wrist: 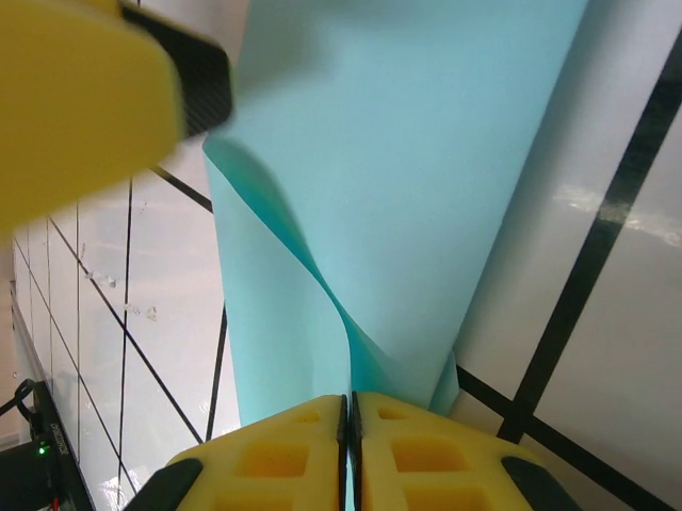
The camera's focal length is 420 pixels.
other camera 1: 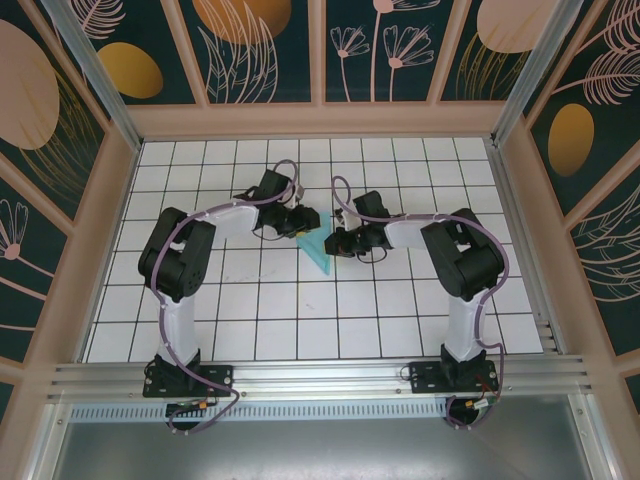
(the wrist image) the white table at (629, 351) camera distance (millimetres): 62
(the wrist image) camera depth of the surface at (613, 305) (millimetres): 63
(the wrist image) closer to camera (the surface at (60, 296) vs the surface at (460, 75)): surface at (460, 75)
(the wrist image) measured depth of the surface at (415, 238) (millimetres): 84
